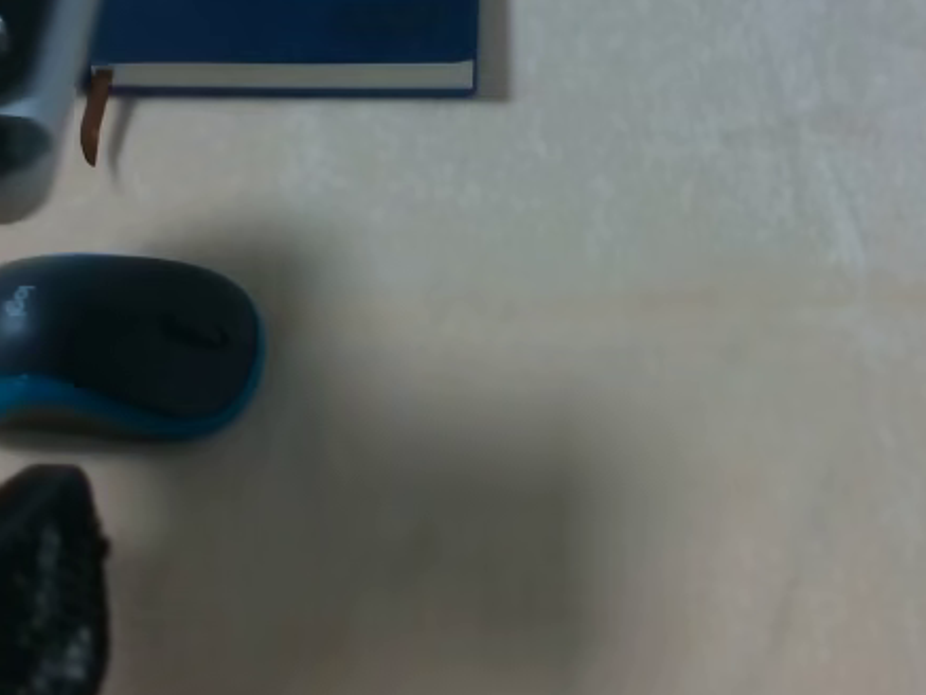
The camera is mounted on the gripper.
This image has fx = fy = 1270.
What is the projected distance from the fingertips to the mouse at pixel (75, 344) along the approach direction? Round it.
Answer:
23cm.
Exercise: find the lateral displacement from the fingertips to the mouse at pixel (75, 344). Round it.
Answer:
14cm left.
